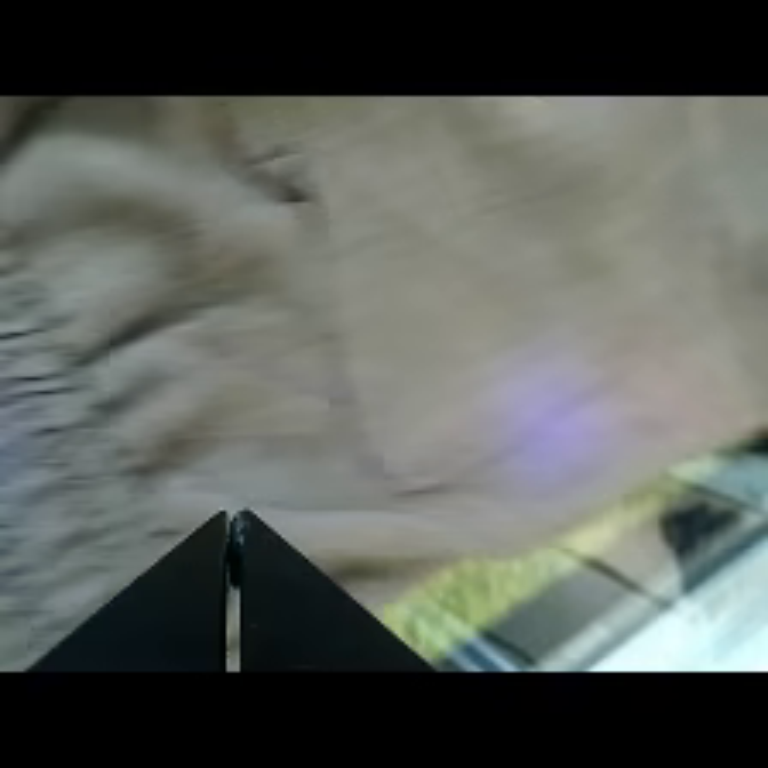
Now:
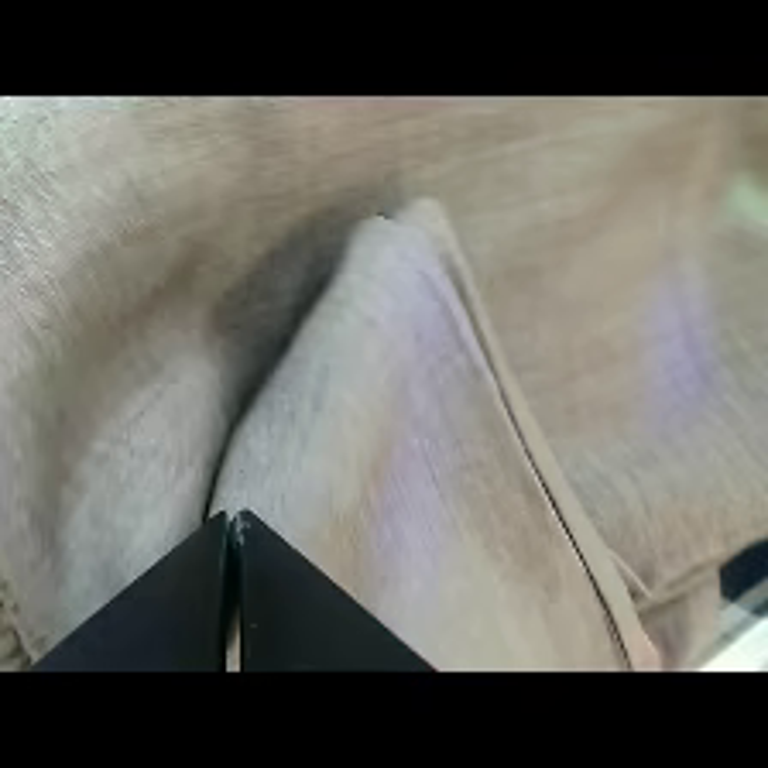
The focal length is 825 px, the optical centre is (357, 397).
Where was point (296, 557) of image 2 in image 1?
on the gripper
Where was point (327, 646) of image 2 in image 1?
on the gripper
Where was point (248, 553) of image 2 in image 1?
on the gripper
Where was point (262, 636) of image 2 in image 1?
on the gripper
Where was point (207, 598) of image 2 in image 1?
on the gripper
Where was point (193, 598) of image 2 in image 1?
on the gripper
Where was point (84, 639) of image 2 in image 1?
on the gripper
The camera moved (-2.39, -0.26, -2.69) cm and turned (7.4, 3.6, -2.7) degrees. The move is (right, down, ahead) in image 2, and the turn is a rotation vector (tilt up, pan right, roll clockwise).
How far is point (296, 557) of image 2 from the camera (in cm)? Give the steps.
Match in image 1: it moves with the camera, so can't triangulate
Estimated depth ≈ 13.8 cm
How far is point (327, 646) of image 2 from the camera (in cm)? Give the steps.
Match in image 1: it moves with the camera, so can't triangulate
Estimated depth ≈ 10.5 cm
